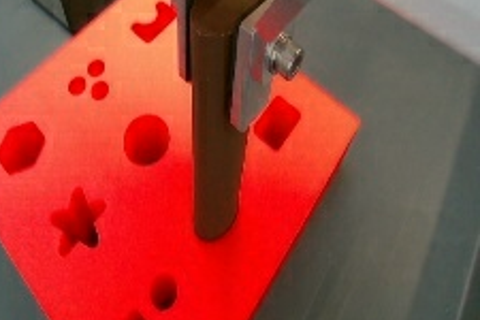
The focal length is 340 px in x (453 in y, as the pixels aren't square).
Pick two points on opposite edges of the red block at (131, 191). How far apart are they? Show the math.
Real size ≈ 23.0 cm
Opposite edges: (3, 100), (267, 288)
Apparent size = √((267 − 3)² + (288 − 100)²) = 324 px
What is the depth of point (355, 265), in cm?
26.1
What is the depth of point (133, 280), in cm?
20.8
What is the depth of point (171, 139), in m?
0.252
